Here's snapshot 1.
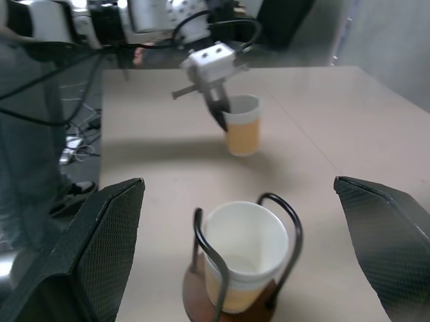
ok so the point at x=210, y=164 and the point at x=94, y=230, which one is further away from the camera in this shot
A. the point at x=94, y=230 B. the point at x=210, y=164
B
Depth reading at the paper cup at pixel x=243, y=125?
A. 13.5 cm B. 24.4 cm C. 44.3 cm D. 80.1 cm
C
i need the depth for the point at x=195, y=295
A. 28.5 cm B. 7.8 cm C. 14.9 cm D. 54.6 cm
A
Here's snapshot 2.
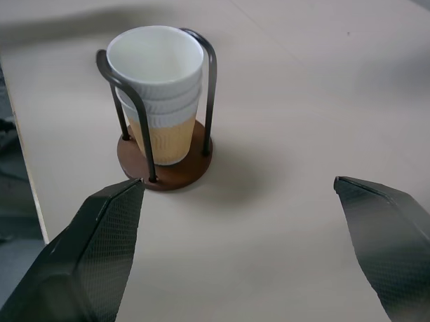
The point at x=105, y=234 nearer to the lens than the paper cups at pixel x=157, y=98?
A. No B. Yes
B
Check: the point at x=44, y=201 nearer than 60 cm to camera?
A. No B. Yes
B
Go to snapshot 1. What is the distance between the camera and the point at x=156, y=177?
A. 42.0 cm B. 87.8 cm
A
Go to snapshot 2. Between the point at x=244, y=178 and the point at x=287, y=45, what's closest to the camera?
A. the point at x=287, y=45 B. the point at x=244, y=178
B
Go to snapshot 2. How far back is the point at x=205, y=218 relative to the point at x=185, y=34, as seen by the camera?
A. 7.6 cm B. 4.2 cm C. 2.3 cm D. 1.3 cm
B
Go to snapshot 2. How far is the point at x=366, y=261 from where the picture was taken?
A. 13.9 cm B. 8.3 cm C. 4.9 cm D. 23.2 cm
B
